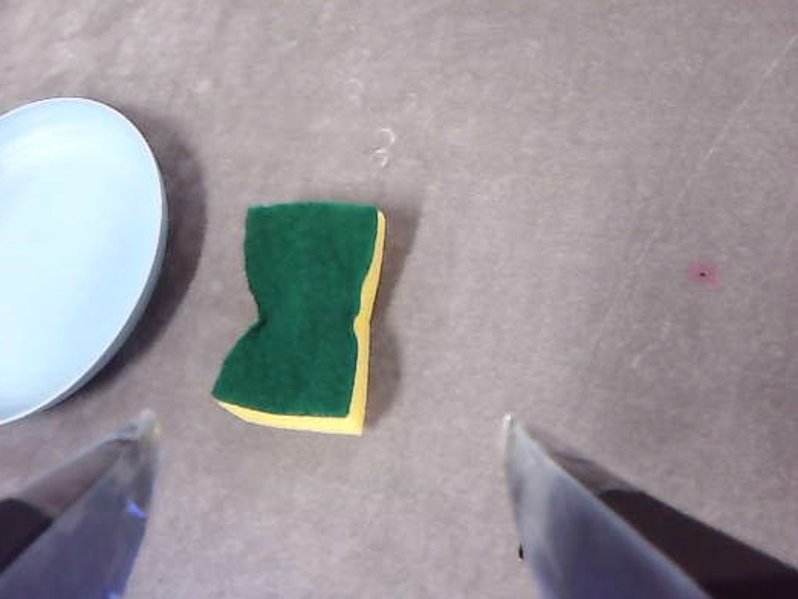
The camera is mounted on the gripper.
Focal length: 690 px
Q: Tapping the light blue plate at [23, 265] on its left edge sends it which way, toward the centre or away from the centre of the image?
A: toward the centre
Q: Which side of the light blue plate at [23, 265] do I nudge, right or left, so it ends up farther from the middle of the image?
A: right
